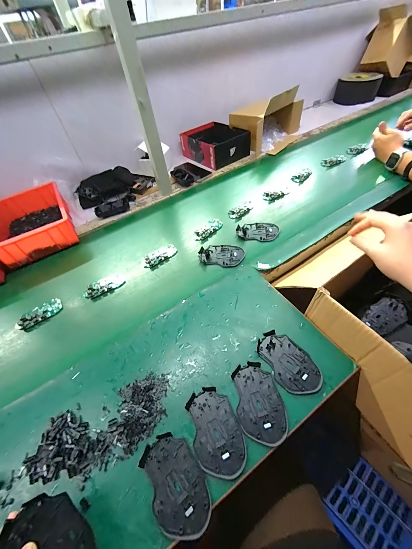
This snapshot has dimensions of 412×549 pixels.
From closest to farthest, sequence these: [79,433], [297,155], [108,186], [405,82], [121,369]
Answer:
[79,433] → [121,369] → [108,186] → [297,155] → [405,82]

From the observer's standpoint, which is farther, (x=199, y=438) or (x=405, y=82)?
(x=405, y=82)

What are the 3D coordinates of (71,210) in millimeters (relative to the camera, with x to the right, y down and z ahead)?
(-476, -229, 781)

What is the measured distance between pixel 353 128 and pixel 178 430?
133.3 cm

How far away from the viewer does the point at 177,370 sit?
15.90 inches

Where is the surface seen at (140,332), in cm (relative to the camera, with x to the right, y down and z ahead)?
(-13.7, 12.1, 45.7)

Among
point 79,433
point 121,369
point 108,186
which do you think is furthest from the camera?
point 108,186

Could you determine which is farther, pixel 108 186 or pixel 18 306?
pixel 108 186

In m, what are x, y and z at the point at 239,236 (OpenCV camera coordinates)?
(0.095, -0.107, 0.616)

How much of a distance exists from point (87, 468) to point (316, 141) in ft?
4.128

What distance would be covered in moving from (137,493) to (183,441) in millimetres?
85

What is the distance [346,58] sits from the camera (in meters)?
1.149

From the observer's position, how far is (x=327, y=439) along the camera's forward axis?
0.588 m

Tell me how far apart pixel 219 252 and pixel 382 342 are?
378 millimetres

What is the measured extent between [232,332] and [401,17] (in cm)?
174.8

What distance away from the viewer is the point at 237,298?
0.487 metres

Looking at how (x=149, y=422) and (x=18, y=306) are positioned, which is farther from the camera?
(x=18, y=306)

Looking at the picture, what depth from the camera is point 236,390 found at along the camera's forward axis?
37.4 centimetres

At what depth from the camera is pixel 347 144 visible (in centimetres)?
90.9

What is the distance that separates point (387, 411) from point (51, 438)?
55.1cm

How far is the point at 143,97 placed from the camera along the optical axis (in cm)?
57.7

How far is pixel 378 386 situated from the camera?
0.371 metres

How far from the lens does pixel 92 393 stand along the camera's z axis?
39.4 cm
